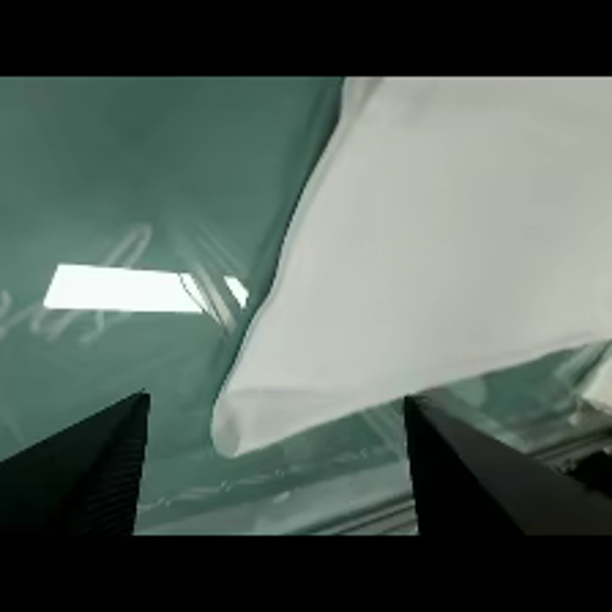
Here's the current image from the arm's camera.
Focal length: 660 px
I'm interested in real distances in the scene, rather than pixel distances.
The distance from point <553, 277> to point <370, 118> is 0.22 meters.
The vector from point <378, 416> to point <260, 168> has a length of 0.20 meters.
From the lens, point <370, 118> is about 0.22 meters away.
